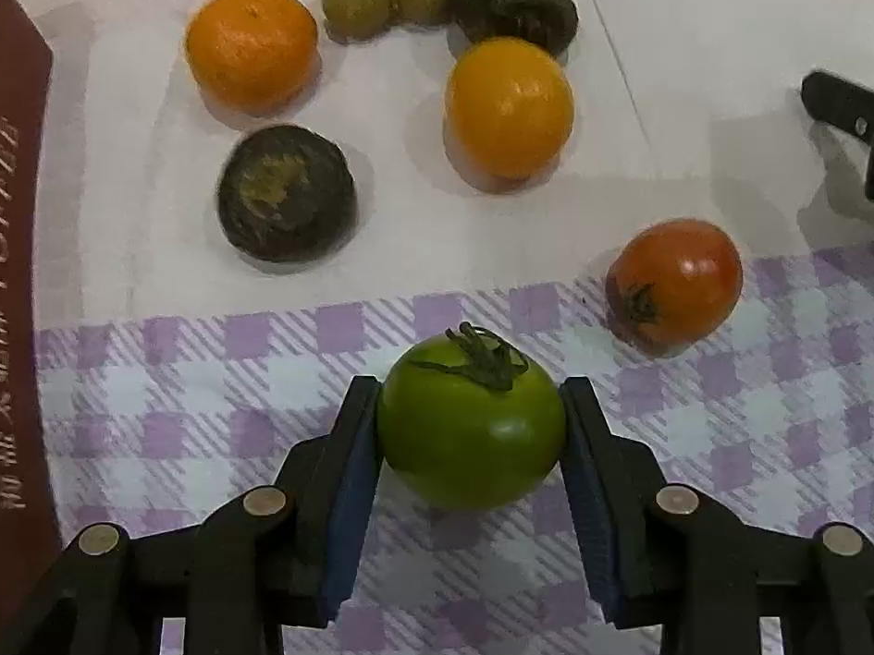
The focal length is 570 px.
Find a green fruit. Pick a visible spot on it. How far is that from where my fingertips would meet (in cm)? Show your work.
Where the fingertips would meet: at (471, 395), depth ≈ 13.1 cm
Green fruit: at (473, 426), depth ≈ 9.7 cm
Forward = object depth - fingertip depth = 9.7 - 13.1 = -3.4 cm
Right of the fingertips ≈ 0.0 cm
Down from the fingertips ≈ -0.3 cm
Total distance = √(forward² + right² + down²) = √((-3.4)² + 0.0² + (-0.3)²) = 3.4 cm
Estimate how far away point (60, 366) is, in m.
0.13
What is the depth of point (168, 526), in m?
0.12
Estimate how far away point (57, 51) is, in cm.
17.6
